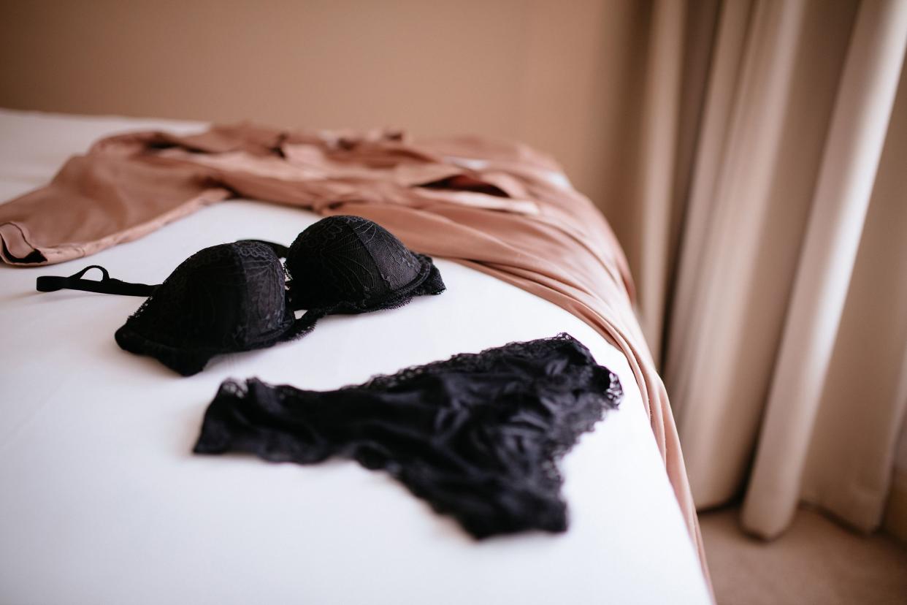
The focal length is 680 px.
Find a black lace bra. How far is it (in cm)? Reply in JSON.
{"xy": [263, 292], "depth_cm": 58.9}
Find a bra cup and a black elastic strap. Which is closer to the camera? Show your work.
Bra cup: pixel (212, 308), depth ≈ 57.0 cm
Black elastic strap: pixel (93, 284), depth ≈ 67.5 cm
Depths: 57.0 < 67.5
Answer: bra cup
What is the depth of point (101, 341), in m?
0.596
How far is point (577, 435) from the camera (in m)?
0.506
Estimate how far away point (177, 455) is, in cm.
48.3
